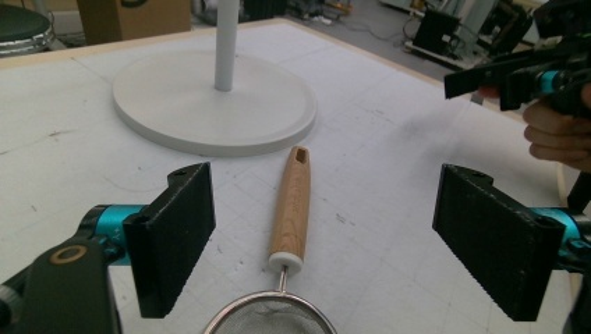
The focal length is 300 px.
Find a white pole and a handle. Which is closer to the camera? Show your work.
White pole: at (225, 53), depth ≈ 29.6 cm
Handle: at (290, 227), depth ≈ 18.9 cm
Compare the depths: 18.9 < 29.6
Closer: handle
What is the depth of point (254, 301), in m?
0.16
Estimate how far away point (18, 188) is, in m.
0.19
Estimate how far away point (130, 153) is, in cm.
23.8
